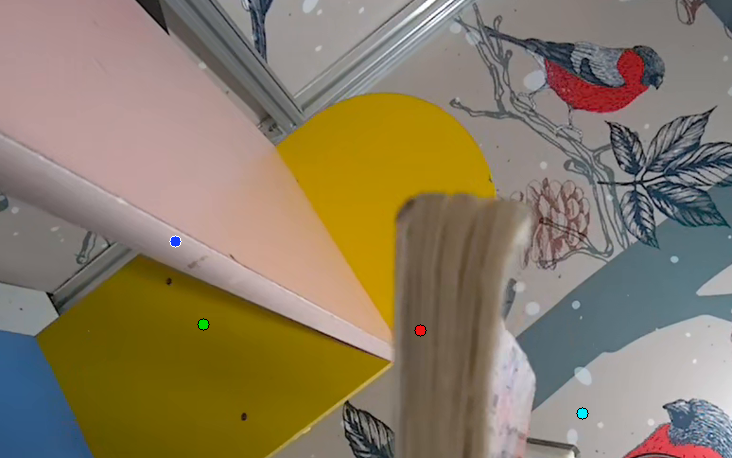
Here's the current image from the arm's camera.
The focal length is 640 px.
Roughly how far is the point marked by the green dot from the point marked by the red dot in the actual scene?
19.3 inches.
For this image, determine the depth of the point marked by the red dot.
2.9 inches.
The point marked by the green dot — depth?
21.3 inches.
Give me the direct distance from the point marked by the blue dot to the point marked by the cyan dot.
27.0 inches.
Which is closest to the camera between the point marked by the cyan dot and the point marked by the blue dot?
The point marked by the blue dot.
